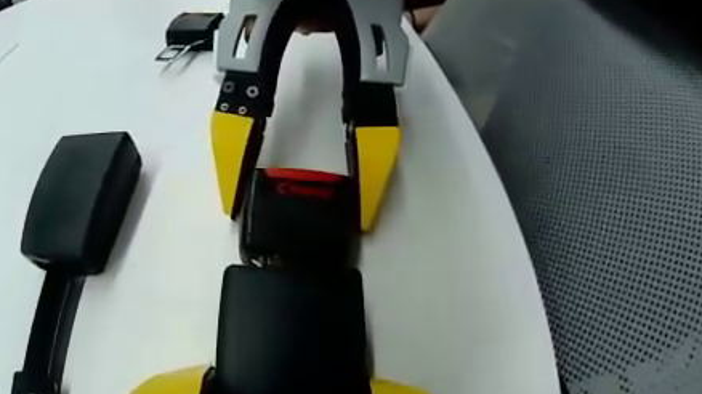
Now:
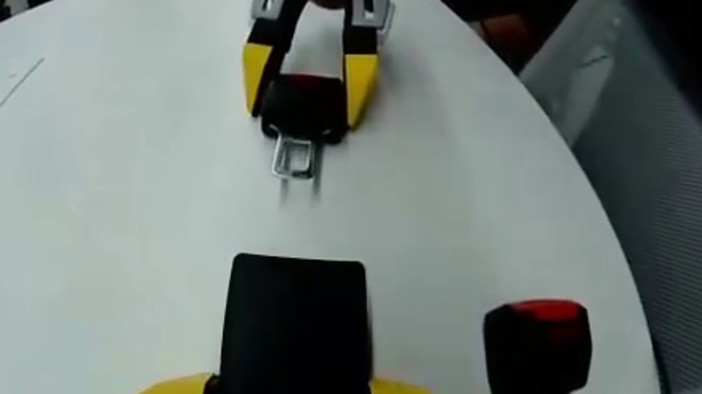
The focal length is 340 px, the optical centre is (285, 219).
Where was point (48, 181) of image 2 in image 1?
[4, 113]
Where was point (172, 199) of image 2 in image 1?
[74, 113]
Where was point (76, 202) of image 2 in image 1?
[17, 122]
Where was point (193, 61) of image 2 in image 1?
[124, 31]
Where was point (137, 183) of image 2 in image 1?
[57, 107]
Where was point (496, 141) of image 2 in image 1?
hidden
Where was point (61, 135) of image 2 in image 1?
[20, 85]
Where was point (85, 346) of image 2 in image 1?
out of view
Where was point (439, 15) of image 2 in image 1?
out of view
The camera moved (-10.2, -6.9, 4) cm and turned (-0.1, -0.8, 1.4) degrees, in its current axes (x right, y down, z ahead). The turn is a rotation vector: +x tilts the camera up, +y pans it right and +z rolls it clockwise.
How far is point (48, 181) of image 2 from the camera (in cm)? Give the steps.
In image 1: (4, 113)
Lens distortion: too large to triangulate
Depth ≈ 19.3 cm
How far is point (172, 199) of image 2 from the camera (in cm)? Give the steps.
In image 1: (74, 113)
Lens distortion: too large to triangulate
Depth ≈ 18.3 cm
